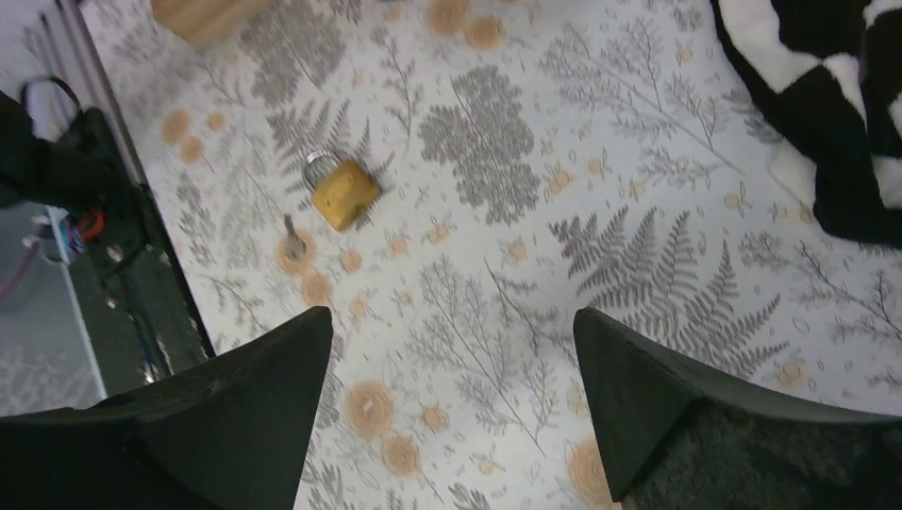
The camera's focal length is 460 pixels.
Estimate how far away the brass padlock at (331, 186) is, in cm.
38.1
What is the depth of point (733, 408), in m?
0.068
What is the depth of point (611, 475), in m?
0.117
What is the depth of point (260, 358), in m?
0.097
